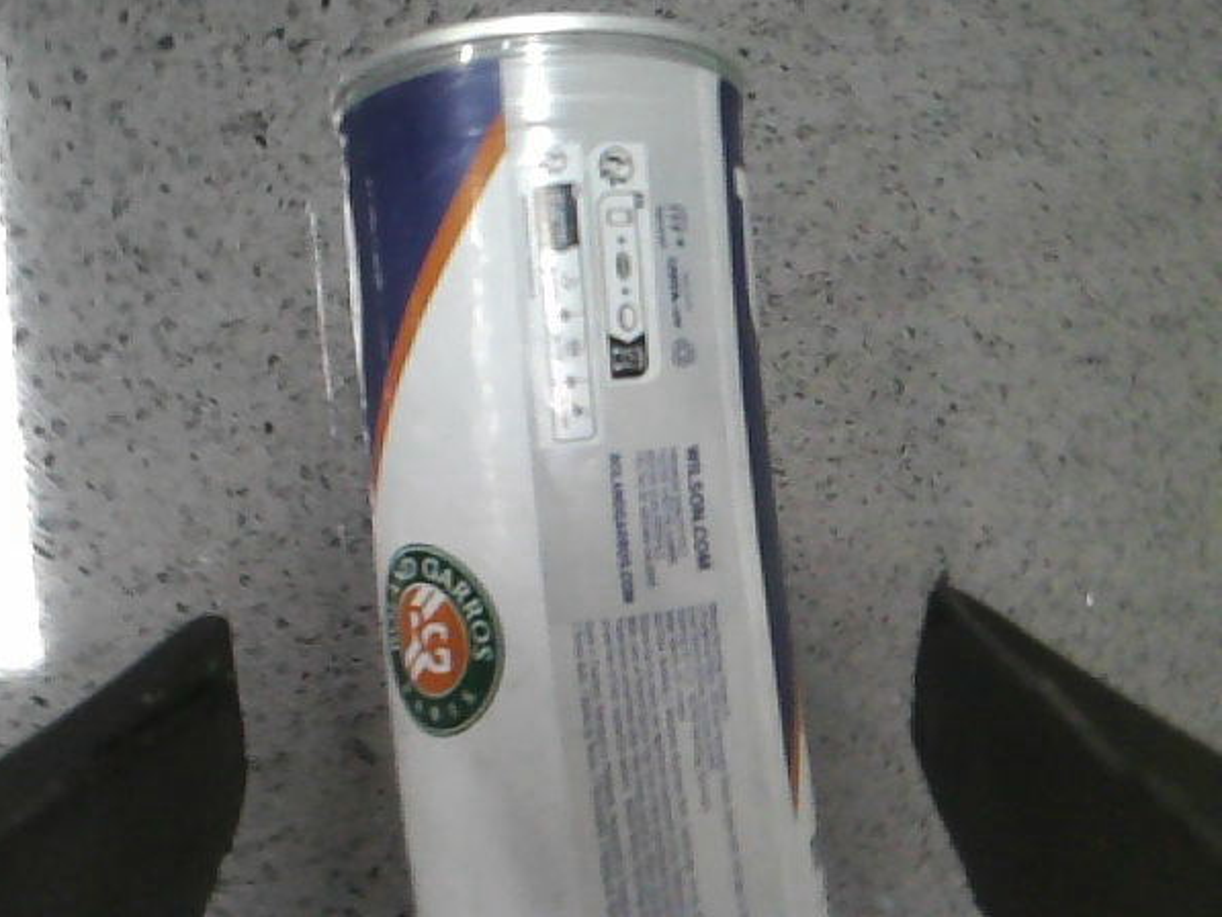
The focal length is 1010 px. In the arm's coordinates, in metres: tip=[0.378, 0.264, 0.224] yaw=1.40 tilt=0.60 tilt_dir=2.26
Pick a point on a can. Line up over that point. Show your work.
Can: pixel (600, 754)
Where the gripper would land: (491, 640)
Offset right in the image ≈ 0.015 m
Offset up in the image ≈ -0.018 m
Image right, in the arm's axes = (cos(yaw), sin(yaw)) = (cos(1.40), sin(1.40)) = (0.170, 0.985)
Image up, in the arm's axes = (-sin(yaw), cos(yaw)) = (-0.985, 0.170)
Move = offset right * image right + offset up * image up = 0.015 * (0.170, 0.985) + (-0.018) * (-0.985, 0.170) = (0.020, 0.012) m
Goal = tip + move = (0.378, 0.264) + (0.020, 0.012) = (0.398, 0.276) m
Distance to move = sqrt(0.020^2 + 0.012^2) = 0.023 m
Lined up before moving (within 0.02 m)? 0.023 >= 0.02, so no
